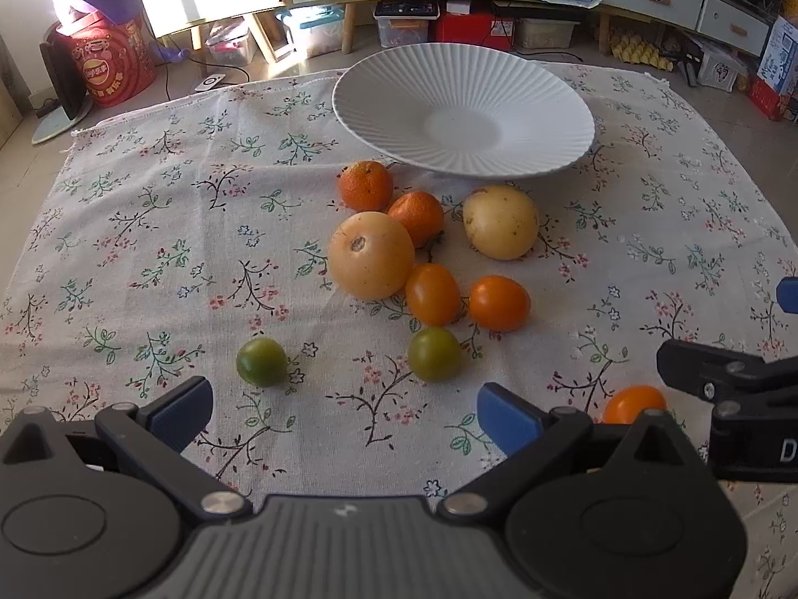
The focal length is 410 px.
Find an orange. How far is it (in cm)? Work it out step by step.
Location: (417, 210)
Opposite edges: (403, 195), (436, 235)
Apparent size = √((436 - 403)² + (235 - 195)²) = 52 px
Real size ≈ 3.3 cm
Depth = focal length · real size / apparent size = 410 · 3.3 / 52 = 26.0 cm
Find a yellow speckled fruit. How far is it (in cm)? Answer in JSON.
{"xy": [500, 218], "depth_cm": 22.9}
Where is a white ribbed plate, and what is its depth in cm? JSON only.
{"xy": [467, 110], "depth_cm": 33.3}
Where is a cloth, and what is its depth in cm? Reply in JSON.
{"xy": [184, 228], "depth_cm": 30.1}
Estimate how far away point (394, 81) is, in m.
0.335
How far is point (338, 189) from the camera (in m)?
0.284
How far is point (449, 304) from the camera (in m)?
0.221
